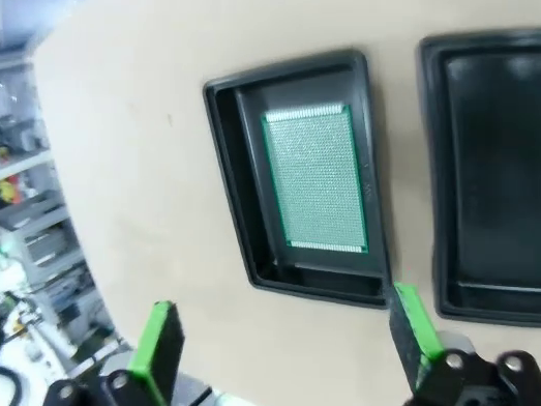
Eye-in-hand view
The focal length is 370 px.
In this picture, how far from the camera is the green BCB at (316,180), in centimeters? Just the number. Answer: 30.0
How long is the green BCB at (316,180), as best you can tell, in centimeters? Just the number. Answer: 12.2
